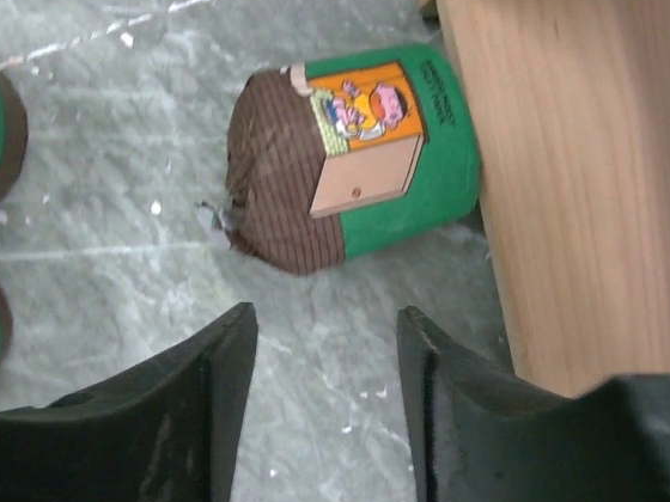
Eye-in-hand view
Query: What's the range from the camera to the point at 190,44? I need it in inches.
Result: 12.7 in.
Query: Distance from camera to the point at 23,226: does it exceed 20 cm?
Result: Yes.
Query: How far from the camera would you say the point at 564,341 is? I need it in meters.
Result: 0.343 m.
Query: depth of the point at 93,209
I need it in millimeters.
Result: 320 mm.
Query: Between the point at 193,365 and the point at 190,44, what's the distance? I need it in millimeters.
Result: 290 mm.
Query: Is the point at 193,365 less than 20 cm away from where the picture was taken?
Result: Yes.
